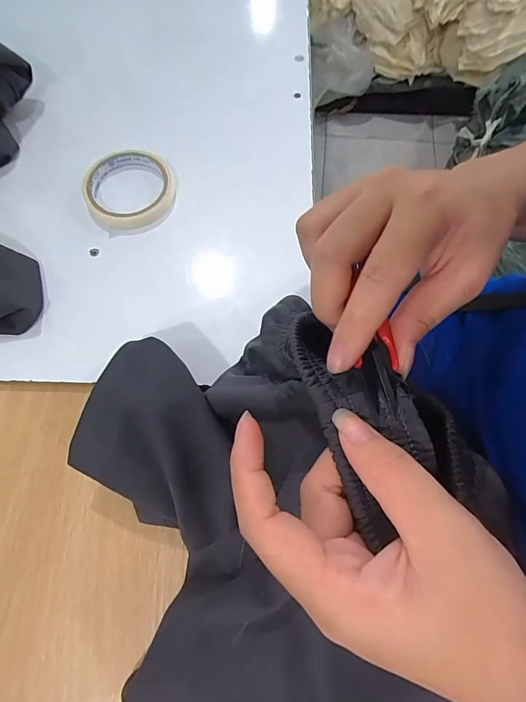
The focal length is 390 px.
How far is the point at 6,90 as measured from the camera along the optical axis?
41.7 cm

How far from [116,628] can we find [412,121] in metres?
1.796

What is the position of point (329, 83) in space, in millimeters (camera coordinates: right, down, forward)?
(241, -964, 1408)

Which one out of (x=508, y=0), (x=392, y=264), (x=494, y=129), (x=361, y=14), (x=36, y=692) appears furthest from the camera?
(x=361, y=14)

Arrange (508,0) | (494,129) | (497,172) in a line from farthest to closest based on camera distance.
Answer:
(508,0), (494,129), (497,172)

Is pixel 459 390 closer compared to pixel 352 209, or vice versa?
pixel 352 209

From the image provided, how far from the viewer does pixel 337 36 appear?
1401 millimetres

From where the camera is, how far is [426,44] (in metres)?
1.304

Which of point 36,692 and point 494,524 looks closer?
point 494,524

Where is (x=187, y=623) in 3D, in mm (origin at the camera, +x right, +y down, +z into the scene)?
(-48, 171, 246)

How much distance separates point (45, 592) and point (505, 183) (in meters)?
0.397

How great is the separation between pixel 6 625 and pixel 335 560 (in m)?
0.276

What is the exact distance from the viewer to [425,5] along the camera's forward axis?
120.8 centimetres

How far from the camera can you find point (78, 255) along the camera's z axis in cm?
38.1

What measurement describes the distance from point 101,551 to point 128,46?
4.146 ft

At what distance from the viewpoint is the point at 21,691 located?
10.34 inches

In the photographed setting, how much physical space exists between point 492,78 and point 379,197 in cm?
155.7

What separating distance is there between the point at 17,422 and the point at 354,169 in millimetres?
1438

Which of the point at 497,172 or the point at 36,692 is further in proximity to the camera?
the point at 36,692

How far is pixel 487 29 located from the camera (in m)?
1.172

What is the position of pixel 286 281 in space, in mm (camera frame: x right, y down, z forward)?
(120, -363, 2036)

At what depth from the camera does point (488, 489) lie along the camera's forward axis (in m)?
0.218

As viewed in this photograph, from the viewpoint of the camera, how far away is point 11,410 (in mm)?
335
